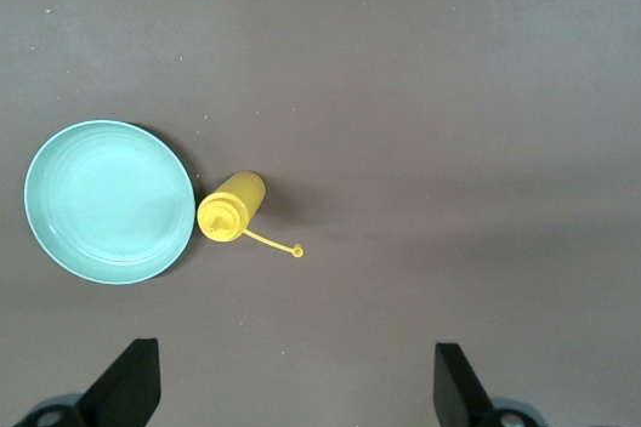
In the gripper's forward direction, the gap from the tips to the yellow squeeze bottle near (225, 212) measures 26.3 centimetres.
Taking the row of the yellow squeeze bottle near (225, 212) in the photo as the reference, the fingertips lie below it.
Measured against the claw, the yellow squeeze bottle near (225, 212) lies left.
